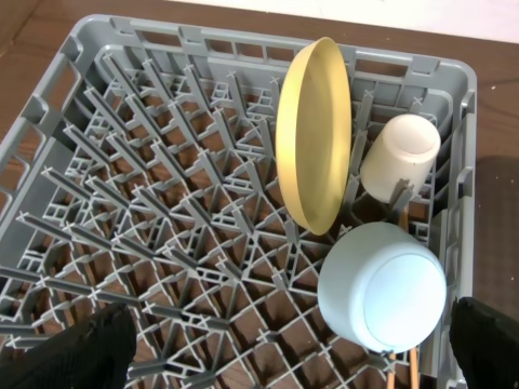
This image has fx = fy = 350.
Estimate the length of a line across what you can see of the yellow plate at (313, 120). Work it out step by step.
True span ~ 16.8 cm
Edge pixels: (313, 43), (313, 232)
Apparent span = 232 - 43 = 189 px
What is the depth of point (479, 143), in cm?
45.8
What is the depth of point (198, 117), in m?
0.490
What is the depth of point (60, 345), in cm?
6.8
